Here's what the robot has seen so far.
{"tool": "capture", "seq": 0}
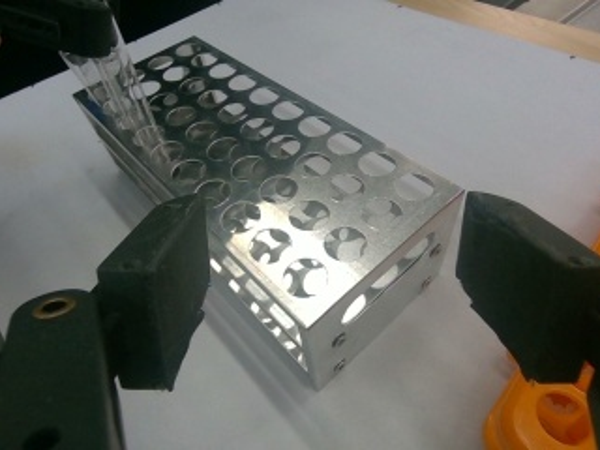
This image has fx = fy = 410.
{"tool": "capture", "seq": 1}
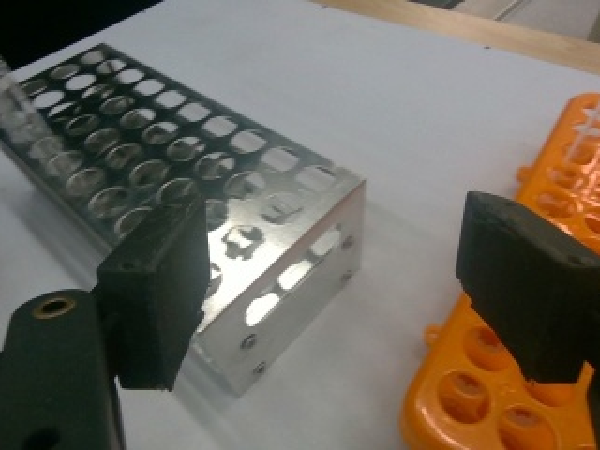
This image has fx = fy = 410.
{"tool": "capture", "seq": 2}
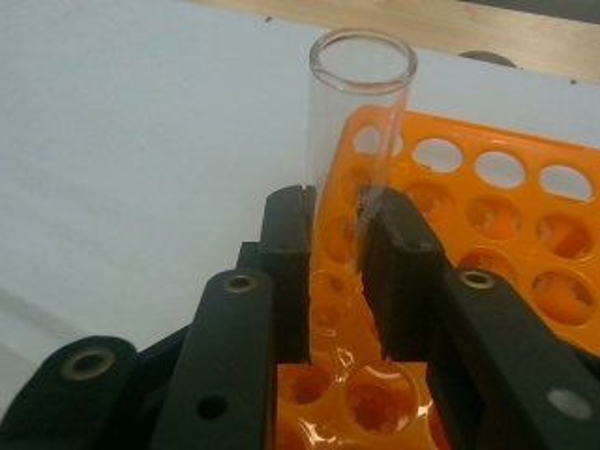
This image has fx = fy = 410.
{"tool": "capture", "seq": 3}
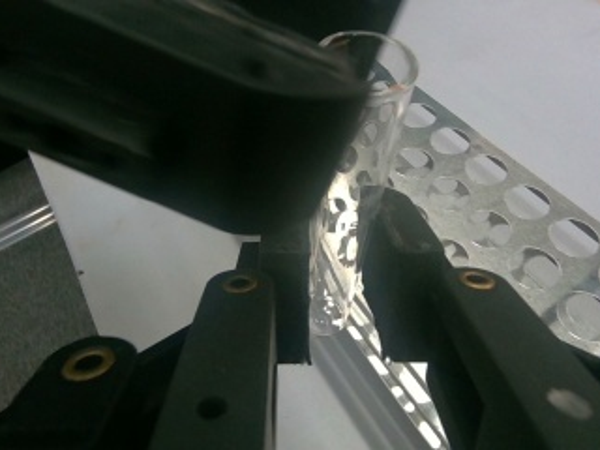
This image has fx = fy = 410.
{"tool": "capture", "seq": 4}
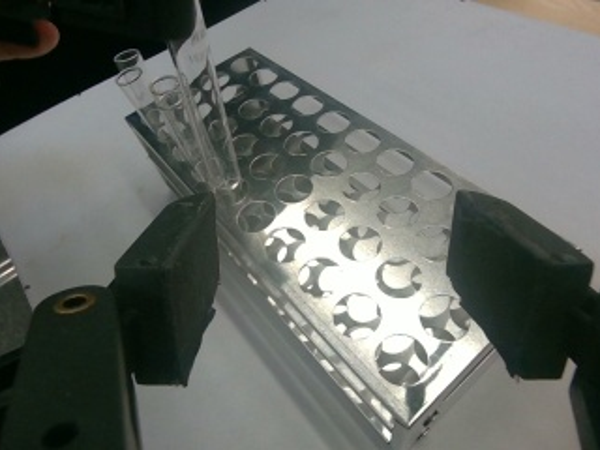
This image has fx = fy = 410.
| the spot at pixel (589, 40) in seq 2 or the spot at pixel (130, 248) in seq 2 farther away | the spot at pixel (589, 40) in seq 2 |
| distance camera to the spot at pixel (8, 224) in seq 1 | 29.6 cm |
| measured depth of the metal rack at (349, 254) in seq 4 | 17.5 cm |
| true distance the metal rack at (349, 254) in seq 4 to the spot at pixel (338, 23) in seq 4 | 35.6 cm |
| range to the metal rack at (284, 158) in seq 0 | 21.5 cm |
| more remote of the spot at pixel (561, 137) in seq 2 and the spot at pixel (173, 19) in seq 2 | the spot at pixel (173, 19) in seq 2 |
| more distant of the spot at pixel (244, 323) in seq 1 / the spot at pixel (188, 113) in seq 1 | the spot at pixel (188, 113) in seq 1 |
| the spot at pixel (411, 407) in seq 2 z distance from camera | 10.8 cm |
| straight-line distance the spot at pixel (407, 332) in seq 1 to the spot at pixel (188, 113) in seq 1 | 17.3 cm |
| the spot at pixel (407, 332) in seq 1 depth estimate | 21.6 cm |
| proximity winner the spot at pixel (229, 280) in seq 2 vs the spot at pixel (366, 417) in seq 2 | the spot at pixel (229, 280) in seq 2 |
